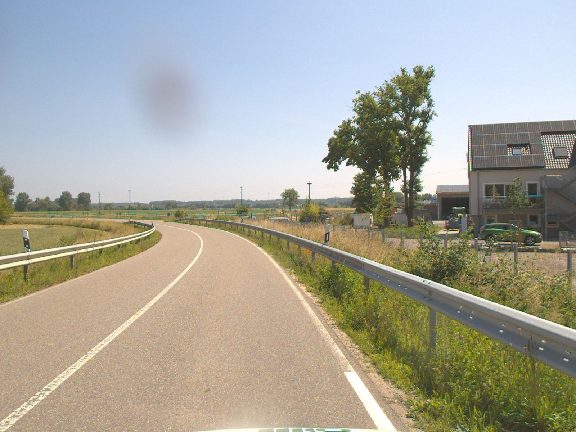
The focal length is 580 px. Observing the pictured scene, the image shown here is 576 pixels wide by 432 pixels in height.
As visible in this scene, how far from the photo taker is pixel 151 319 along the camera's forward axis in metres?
9.14

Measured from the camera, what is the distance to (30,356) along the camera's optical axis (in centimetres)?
666

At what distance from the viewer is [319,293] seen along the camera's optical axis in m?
12.1

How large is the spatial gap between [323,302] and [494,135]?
51.3 metres

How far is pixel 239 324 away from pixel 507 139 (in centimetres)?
5316

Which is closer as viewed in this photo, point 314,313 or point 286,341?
point 286,341

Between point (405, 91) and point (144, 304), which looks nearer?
point (144, 304)

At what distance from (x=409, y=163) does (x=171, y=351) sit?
6150 centimetres

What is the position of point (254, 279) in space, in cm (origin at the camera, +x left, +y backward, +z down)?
(86, -1488, 155)

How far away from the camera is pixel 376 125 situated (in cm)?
6390

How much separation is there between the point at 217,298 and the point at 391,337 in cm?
497

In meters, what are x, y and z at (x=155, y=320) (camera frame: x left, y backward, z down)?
(2.04, -8.91, 1.54)

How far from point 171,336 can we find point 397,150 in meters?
62.6

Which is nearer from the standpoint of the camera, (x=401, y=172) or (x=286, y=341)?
(x=286, y=341)

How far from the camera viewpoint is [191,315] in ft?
30.6

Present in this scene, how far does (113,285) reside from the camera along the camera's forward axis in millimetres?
14180

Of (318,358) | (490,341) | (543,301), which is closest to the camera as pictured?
(490,341)

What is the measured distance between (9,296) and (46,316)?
323 centimetres

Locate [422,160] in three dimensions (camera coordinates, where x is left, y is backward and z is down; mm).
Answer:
(-14832, -64738, -5911)

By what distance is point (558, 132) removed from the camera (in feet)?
183

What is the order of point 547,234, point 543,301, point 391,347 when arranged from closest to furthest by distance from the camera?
point 391,347 → point 543,301 → point 547,234

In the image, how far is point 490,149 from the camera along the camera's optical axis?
5579cm

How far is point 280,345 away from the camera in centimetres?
710
